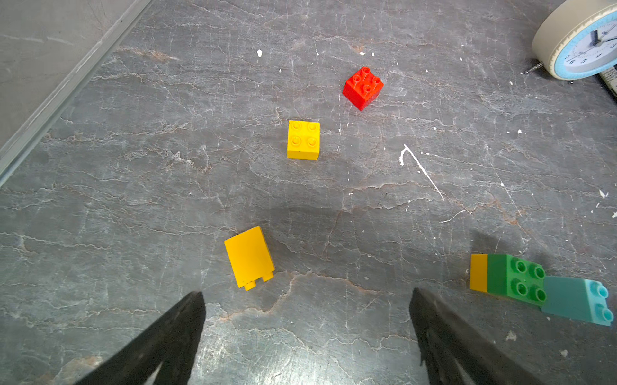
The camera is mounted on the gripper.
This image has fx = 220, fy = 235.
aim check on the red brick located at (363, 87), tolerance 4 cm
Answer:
No
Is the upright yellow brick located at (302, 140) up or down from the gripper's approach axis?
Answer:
up
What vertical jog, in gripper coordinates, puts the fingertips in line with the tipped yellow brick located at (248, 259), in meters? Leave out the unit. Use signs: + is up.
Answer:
-0.046
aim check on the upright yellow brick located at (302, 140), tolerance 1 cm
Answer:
No
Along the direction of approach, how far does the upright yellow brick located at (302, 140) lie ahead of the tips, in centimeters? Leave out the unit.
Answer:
14.6
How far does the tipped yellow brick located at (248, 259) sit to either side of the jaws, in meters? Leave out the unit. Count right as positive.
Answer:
-0.050
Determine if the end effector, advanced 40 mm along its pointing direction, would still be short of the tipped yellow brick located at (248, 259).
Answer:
Yes
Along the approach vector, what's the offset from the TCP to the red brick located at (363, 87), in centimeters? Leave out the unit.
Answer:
19.2
